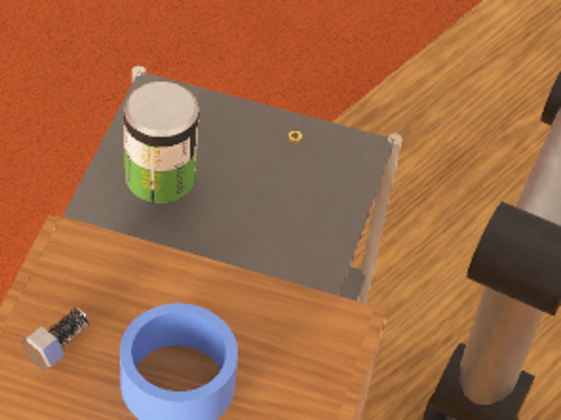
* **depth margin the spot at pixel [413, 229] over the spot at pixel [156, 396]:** 1.00 meters
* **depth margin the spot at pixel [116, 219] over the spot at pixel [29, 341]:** 0.30 meters
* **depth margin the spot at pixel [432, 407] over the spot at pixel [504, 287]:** 0.28 meters
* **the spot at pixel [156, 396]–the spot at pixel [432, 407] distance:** 0.78 meters
